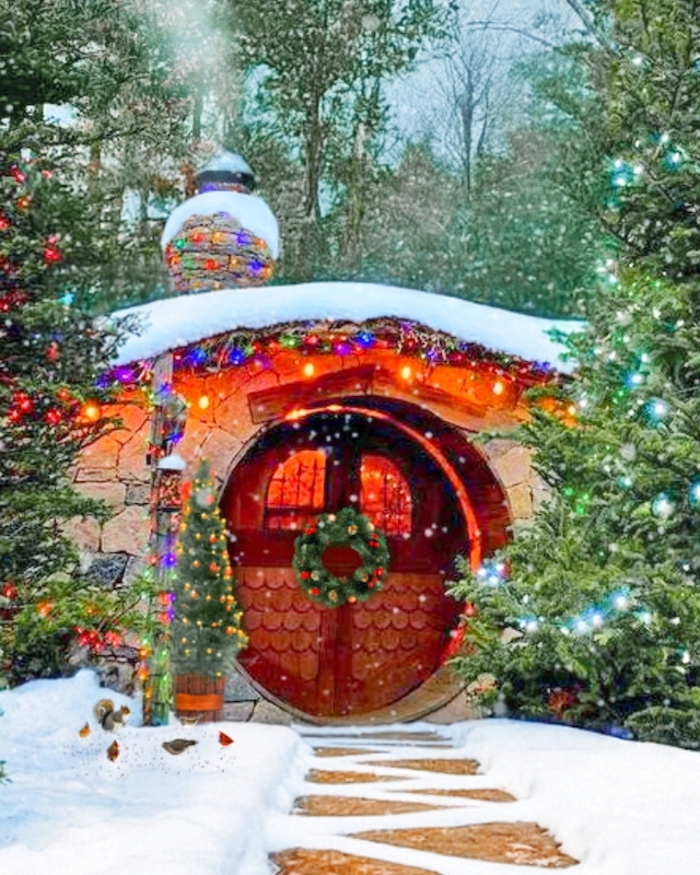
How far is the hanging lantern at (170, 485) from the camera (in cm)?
659.4
